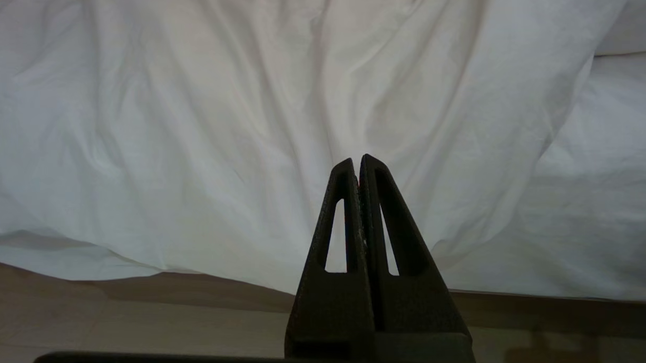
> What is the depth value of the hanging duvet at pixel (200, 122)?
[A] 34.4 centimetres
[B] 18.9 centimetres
A
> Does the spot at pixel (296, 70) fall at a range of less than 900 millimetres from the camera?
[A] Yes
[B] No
A
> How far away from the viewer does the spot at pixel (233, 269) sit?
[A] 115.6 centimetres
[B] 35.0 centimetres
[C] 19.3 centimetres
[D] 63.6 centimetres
B
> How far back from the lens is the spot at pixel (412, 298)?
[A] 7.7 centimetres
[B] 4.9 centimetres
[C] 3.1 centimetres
A
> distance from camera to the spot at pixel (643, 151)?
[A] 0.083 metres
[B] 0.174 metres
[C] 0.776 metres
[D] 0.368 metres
D
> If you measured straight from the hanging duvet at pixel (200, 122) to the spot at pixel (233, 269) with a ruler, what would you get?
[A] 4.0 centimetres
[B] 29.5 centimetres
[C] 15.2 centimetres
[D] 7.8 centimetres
C
